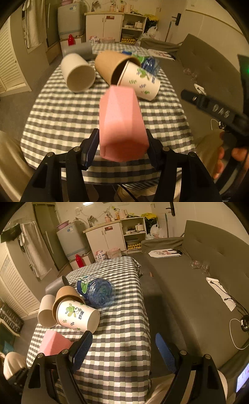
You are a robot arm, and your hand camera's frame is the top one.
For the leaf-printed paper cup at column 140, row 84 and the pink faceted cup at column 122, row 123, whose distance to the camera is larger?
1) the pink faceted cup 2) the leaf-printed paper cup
2
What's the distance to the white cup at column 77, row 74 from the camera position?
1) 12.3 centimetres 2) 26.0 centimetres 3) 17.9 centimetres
3
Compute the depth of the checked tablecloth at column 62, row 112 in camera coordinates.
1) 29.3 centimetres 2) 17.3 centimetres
2
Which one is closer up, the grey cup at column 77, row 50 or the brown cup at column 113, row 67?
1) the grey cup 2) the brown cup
2
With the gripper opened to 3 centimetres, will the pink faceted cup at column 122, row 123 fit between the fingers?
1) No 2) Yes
1
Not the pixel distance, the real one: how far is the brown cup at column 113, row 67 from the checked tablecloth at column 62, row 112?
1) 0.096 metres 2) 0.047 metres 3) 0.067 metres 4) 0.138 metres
4
